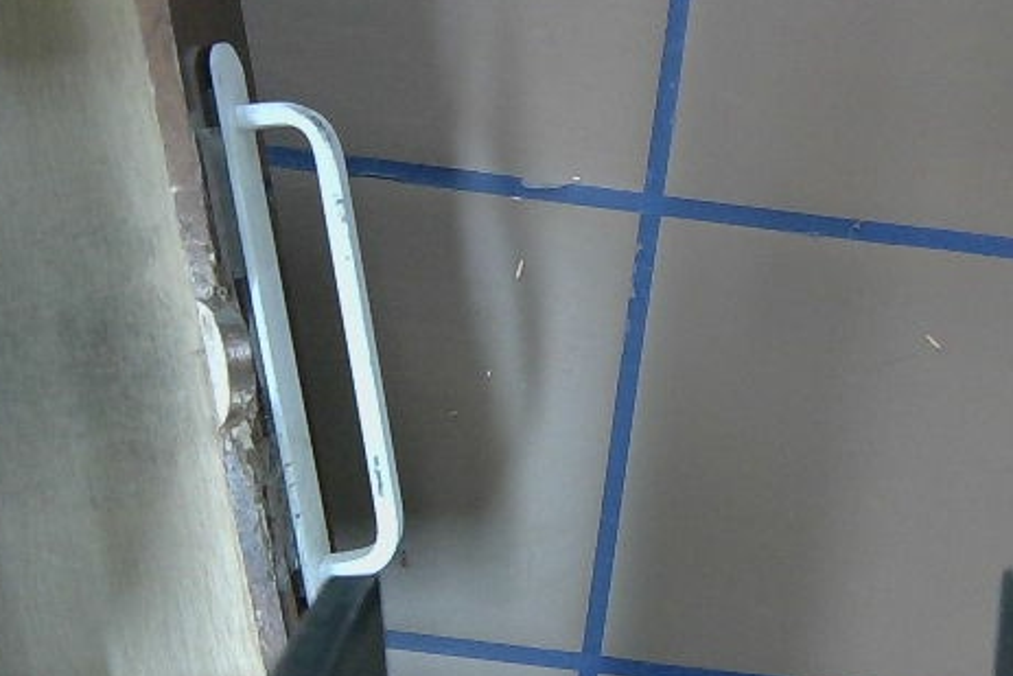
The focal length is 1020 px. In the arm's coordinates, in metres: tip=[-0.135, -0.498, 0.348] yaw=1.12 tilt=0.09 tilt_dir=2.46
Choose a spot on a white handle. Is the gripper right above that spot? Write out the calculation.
White handle: pixel (239, 114)
Spot straight below the gripper: (642, 343)
Offset right in the picture ≈ -0.133 m
Offset up in the picture ≈ 0.096 m
Picture right, in the arm's axes = (cos(yaw), sin(yaw)) = (cos(1.12), sin(1.12)) = (0.436, 0.900)
Picture up, in the arm's axes = (-sin(yaw), cos(yaw)) = (-0.900, 0.436)
Move = offset right × picture right + offset up × picture up = -0.133 × (0.436, 0.900) + 0.096 × (-0.900, 0.436) = (-0.144, -0.078) m
New position = tip + move = (-0.135, -0.498) + (-0.144, -0.078) = (-0.279, -0.576) m
Distance to move = √((-0.144)² + (-0.078)²) = 0.164 m
Lined up (within 0.02 m)? 0.164 ≥ 0.02, so no
